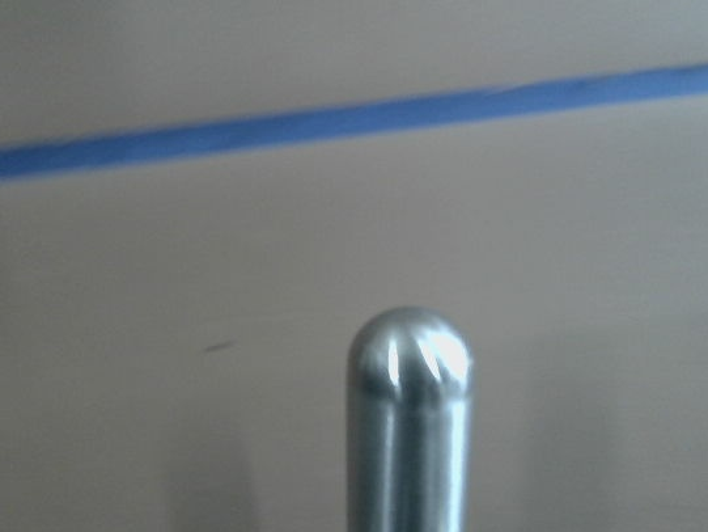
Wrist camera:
* **sensor-to-spot at pixel column 75, row 19 distance:** 15 cm
* **estimated 3D distance, the spot at pixel column 624, row 503 to the spot at pixel column 282, row 171:** 16 cm
* **the spot at pixel column 624, row 503 distance to camera:** 20 cm
